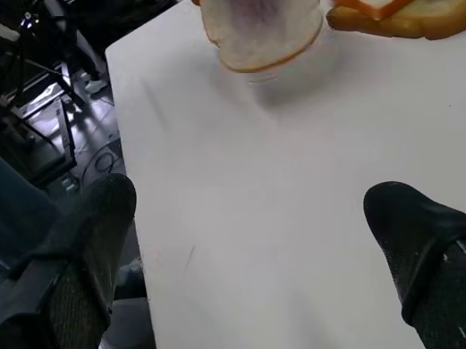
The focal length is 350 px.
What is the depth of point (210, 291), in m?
0.241
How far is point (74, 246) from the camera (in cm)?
6.7
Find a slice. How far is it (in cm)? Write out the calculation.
Location: (262, 23)
Edges: (202, 15), (321, 15)
Size in the image = 321 - 202 = 119 px
Actual size ≈ 10.9 cm
Distance = focal length * actual size / size in the image = 350 * 10.9 / 119 = 32.1 cm
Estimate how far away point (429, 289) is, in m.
0.073
